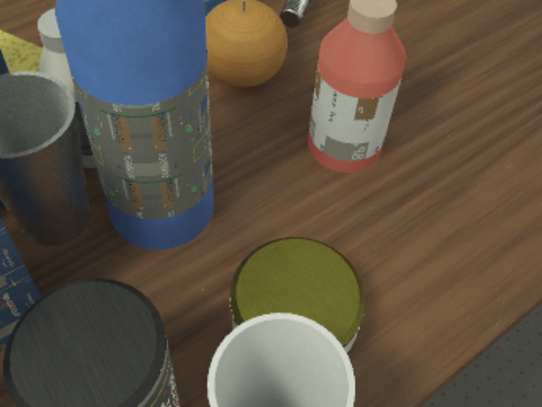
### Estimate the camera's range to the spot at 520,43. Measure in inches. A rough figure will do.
approximately 24 inches

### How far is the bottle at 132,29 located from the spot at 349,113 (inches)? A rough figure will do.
approximately 8 inches

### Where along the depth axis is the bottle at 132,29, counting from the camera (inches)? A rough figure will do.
approximately 12 inches

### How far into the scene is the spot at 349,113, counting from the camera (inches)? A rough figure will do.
approximately 18 inches

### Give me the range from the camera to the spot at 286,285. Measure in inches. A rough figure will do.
approximately 16 inches

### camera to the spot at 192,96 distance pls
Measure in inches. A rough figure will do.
approximately 14 inches

